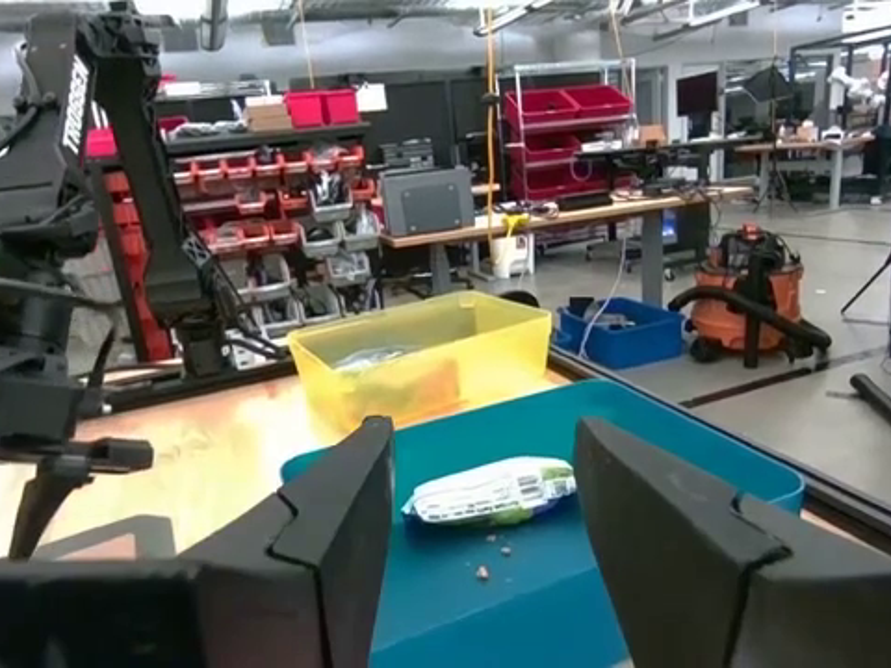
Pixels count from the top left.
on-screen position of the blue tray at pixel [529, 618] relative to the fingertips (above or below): below
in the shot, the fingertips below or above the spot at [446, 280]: below
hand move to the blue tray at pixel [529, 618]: right: 3.5 cm, down: 15.8 cm, forward: 11.2 cm
